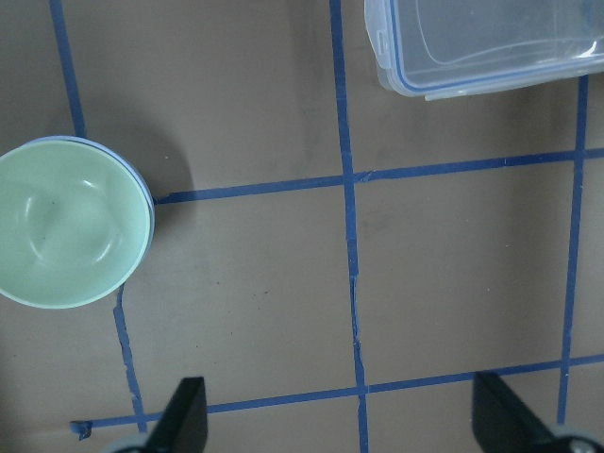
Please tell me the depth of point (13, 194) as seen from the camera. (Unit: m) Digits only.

0.374

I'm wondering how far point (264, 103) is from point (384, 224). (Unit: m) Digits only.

0.169

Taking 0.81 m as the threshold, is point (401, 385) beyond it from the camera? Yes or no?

No.

